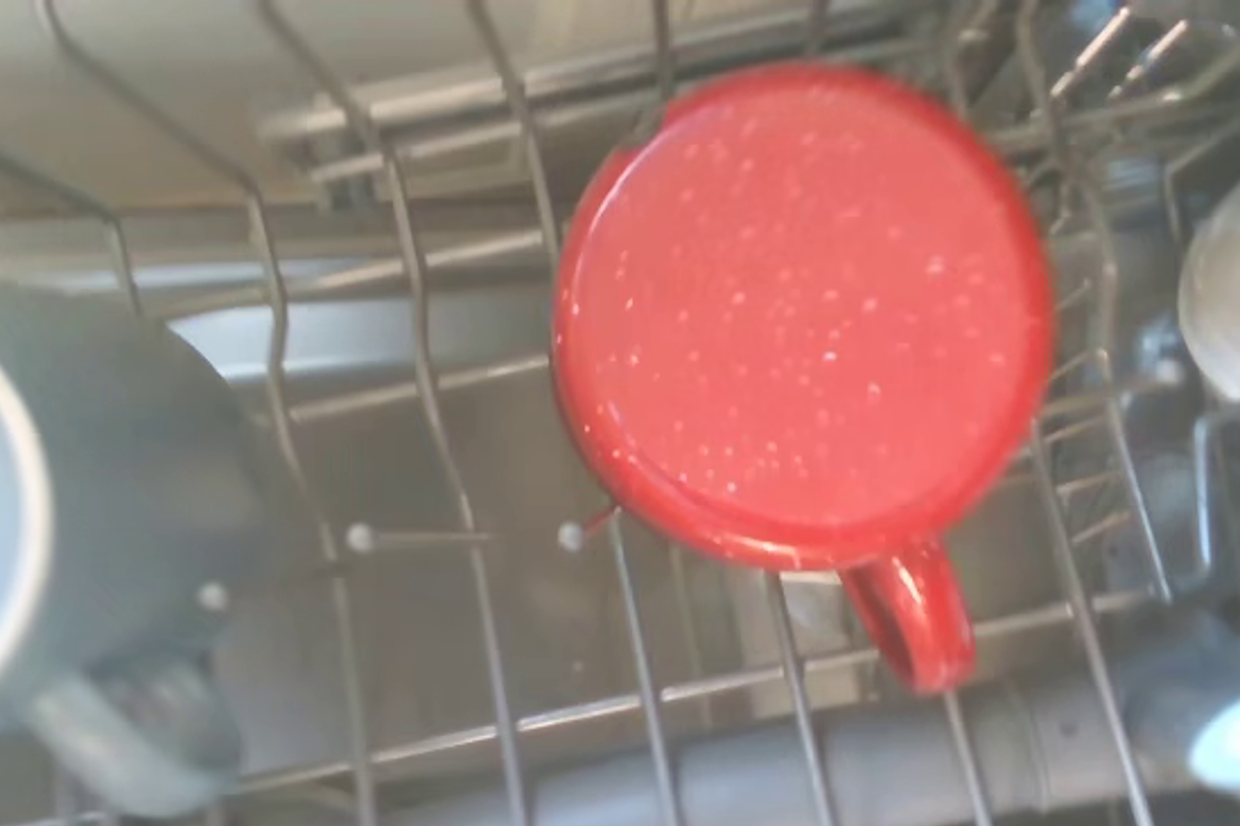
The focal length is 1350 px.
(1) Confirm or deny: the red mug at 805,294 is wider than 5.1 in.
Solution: Nope
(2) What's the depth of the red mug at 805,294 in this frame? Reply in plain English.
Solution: From the lens, the red mug at 805,294 is about 21.9 cm away.
